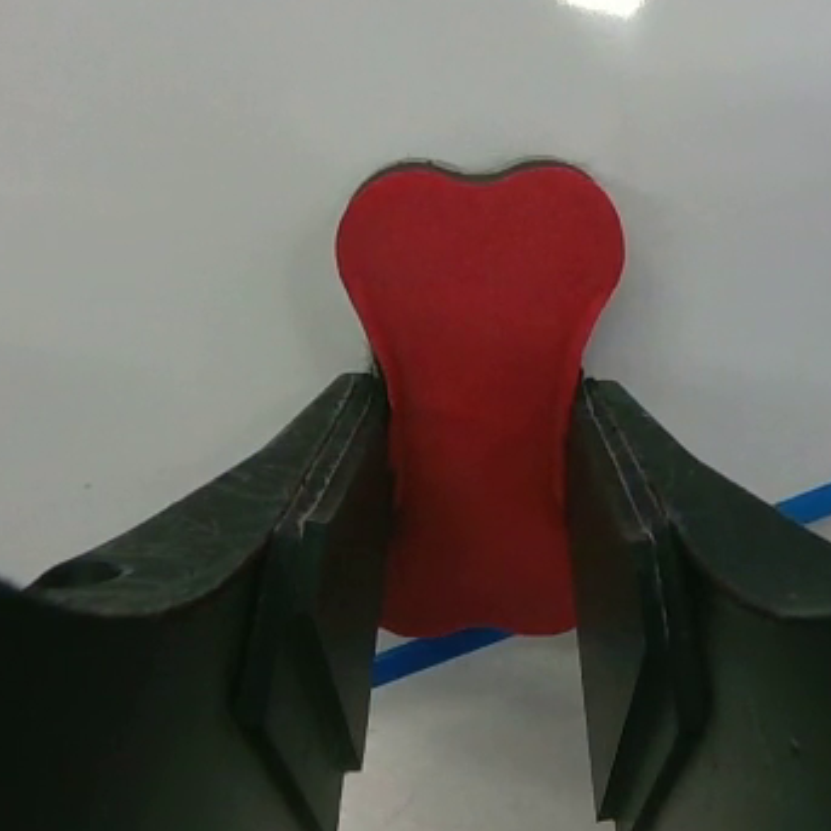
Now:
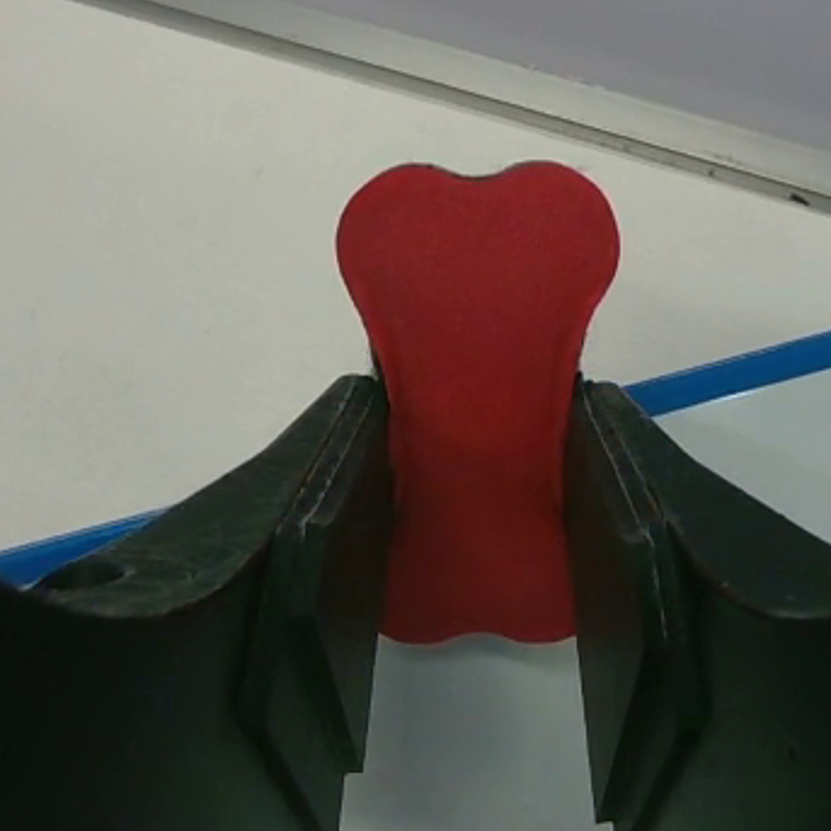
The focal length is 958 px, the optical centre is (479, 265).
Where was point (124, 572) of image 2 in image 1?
on the gripper
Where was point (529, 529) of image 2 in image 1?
moved
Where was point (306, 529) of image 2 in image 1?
on the gripper
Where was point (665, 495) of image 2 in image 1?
on the gripper
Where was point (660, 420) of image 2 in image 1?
on the gripper
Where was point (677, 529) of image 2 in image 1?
on the gripper
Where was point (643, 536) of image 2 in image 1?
on the gripper
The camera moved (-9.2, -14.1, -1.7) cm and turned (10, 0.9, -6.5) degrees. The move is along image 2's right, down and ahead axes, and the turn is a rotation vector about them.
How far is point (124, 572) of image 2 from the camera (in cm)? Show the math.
Match in image 1: it moves with the camera, so can't triangulate
Depth ≈ 7.2 cm
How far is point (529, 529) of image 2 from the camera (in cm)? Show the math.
Match in image 1: it moved, so can't triangulate
Depth ≈ 14.1 cm
